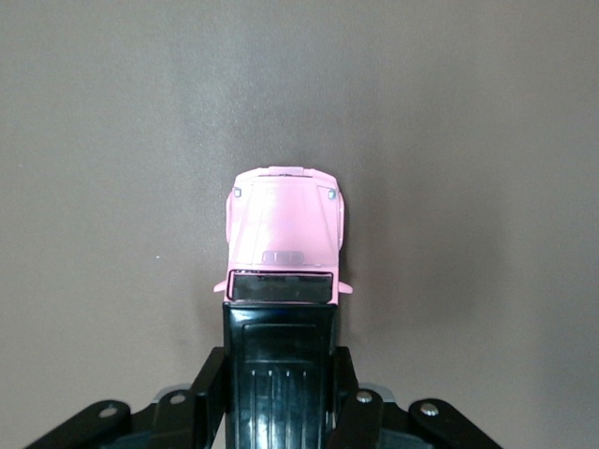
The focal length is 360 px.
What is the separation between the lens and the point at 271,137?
0.572ft

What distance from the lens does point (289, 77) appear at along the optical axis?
171mm

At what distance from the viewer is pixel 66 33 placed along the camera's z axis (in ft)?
0.55

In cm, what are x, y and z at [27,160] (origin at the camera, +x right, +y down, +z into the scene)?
(-13.5, -3.4, 17.7)

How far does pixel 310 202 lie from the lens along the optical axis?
14.5 centimetres

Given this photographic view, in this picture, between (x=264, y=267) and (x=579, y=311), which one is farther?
(x=579, y=311)

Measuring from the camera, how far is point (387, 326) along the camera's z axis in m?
0.19

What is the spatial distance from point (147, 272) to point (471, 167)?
16.9 cm

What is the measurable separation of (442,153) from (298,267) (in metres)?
0.09

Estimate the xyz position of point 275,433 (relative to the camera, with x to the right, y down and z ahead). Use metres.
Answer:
(-0.010, 0.077, 0.134)

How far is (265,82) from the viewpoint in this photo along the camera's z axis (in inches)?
6.73

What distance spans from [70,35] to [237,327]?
0.16m

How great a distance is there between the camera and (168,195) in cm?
17.9

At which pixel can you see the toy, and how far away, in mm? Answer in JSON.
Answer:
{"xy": [285, 234], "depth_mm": 142}

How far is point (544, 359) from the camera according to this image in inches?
7.40

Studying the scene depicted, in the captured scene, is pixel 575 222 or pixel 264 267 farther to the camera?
pixel 575 222

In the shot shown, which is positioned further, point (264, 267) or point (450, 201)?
point (450, 201)

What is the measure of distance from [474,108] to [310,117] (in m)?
0.08
